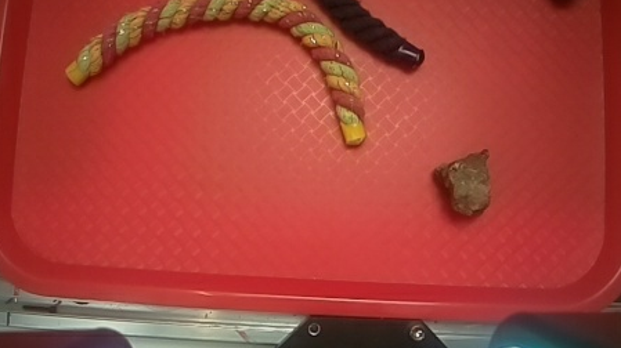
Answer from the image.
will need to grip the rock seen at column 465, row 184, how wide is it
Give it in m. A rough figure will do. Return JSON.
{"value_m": 0.03}
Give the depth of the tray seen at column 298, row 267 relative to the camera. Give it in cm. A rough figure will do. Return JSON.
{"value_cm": 28}
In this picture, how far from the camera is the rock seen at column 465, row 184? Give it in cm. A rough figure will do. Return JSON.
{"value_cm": 26}
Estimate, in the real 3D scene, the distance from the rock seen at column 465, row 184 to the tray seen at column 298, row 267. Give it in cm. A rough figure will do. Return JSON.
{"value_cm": 11}
